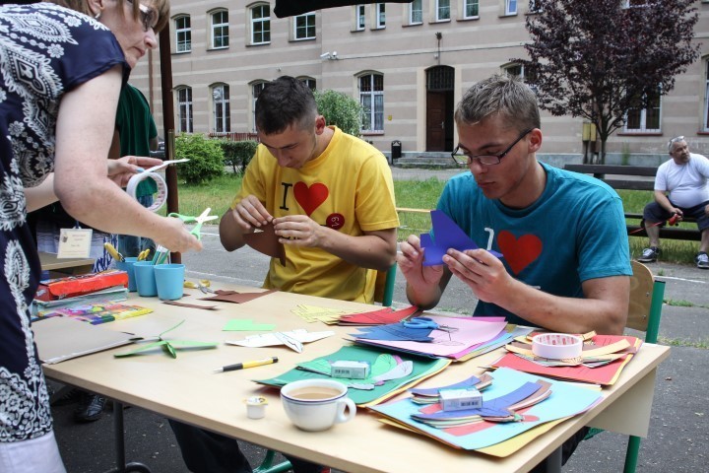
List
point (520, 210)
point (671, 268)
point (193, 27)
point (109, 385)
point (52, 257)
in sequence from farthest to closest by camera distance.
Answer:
point (193, 27) > point (671, 268) > point (52, 257) > point (520, 210) > point (109, 385)

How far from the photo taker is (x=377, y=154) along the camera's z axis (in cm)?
298

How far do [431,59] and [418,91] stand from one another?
3.55 feet

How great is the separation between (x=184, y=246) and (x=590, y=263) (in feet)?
3.85

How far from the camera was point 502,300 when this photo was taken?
1.88m

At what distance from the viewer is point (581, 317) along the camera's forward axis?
1.93 meters

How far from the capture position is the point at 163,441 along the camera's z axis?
331 cm

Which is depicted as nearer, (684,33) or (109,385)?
(109,385)

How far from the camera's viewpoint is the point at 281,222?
2.52m

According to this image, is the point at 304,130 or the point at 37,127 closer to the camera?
the point at 37,127

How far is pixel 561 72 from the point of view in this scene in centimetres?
1616

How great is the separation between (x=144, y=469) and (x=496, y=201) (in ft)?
5.83

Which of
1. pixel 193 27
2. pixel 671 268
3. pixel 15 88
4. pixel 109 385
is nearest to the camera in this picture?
pixel 15 88

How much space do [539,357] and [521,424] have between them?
462 millimetres

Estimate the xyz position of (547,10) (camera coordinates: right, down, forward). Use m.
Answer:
(4.37, -5.10, 15.73)

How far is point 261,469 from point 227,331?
993mm

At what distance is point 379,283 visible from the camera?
299cm

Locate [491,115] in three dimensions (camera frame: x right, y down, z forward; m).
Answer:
(0.41, -0.36, 2.10)

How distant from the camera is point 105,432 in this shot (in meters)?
3.47

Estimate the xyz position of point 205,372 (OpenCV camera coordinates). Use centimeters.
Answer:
(-35, 32, 165)

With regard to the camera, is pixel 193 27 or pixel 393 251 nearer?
pixel 393 251

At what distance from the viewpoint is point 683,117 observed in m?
18.7

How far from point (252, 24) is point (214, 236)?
62.2ft
